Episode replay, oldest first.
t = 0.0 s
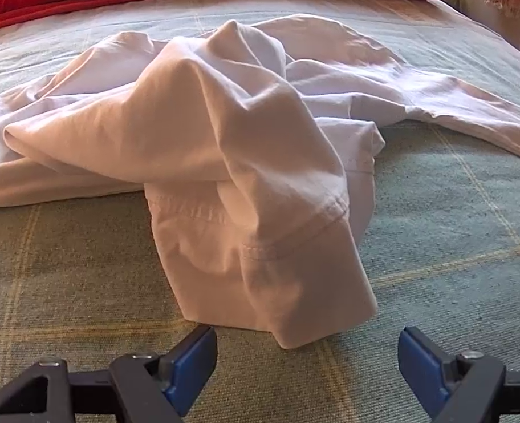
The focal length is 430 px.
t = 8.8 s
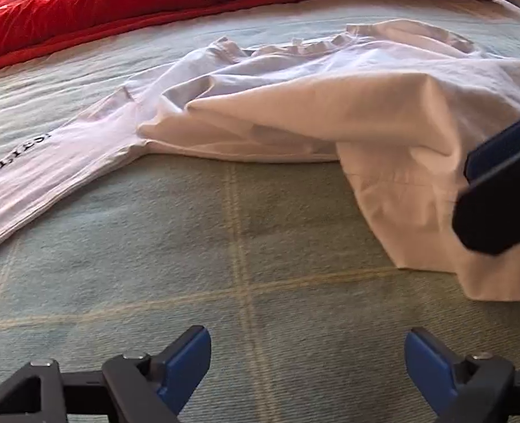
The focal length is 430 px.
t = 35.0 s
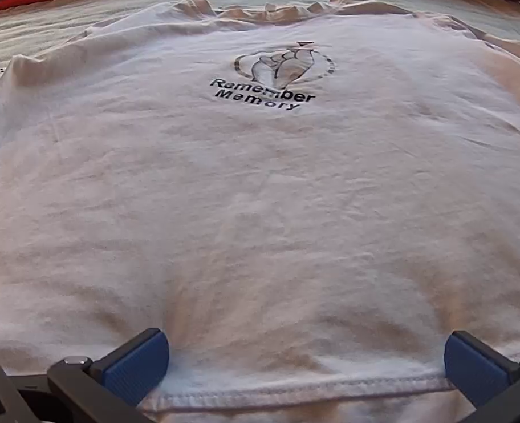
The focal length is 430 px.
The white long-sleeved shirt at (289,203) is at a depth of 8in.
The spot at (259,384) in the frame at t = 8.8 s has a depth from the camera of 7in.
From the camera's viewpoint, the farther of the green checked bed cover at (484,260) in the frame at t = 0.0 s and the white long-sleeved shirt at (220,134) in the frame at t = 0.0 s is the green checked bed cover.
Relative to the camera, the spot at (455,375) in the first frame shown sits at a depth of 4in.
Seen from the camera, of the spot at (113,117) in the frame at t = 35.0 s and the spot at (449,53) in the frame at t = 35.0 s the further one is the spot at (449,53) in the frame at t = 35.0 s.
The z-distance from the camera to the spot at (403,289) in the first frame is 9in.
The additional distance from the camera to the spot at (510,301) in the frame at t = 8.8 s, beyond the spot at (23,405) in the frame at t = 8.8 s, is 5in.
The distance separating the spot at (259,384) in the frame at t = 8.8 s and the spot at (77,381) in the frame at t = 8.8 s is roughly 4in.
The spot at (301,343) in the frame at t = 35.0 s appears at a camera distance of 6in.
